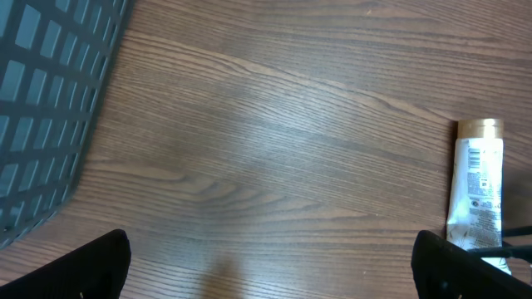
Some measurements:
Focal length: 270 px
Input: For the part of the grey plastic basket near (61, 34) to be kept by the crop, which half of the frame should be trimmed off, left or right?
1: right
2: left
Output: 1
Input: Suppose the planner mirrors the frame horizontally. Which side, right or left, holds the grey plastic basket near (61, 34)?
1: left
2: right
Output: 2
